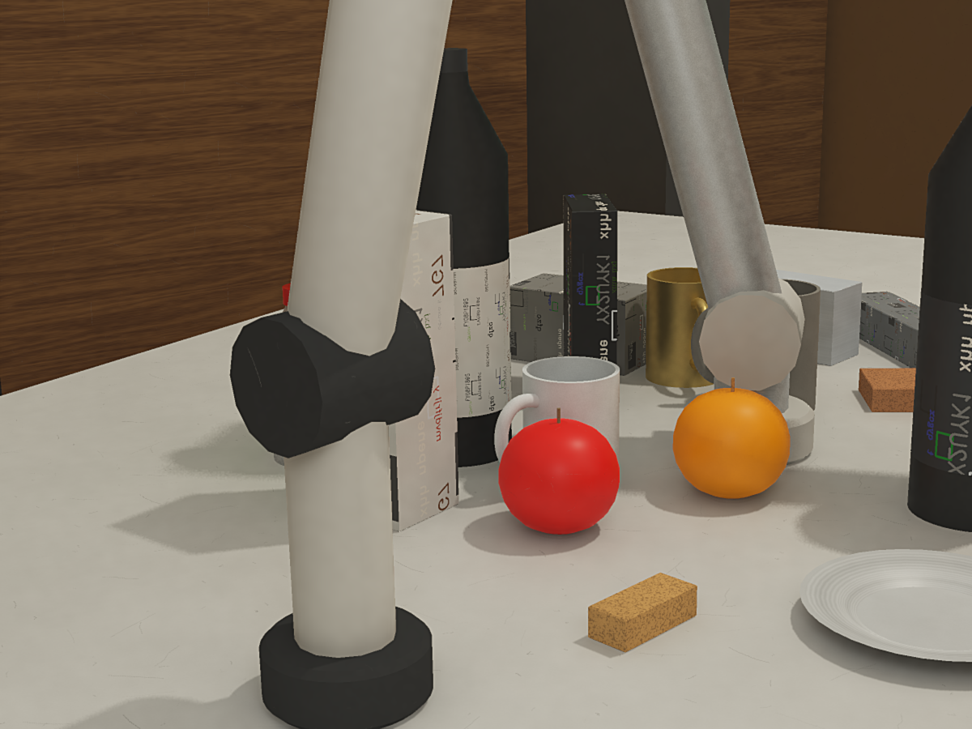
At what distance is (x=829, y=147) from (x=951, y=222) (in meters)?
4.33

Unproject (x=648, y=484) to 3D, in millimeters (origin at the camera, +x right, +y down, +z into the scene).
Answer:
(119, 89, 1074)

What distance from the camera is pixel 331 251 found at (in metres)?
0.67

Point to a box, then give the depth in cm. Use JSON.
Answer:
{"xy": [590, 276], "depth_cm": 121.8}

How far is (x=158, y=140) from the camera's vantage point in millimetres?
3761

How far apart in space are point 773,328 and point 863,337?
1.355ft

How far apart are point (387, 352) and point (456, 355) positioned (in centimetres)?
38.5

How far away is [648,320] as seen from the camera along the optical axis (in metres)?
1.32

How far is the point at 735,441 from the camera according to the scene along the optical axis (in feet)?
3.29

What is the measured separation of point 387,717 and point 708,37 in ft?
1.86

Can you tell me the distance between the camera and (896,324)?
1.38 metres

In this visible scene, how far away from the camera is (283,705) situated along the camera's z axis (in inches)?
29.13

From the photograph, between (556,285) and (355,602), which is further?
(556,285)

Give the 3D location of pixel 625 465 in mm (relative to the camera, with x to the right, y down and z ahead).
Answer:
(107, 77, 1116)

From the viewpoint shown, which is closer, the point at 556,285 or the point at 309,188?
the point at 309,188

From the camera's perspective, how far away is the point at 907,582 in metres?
0.89

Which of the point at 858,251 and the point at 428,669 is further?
the point at 858,251

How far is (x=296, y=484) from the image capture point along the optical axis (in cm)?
72.5
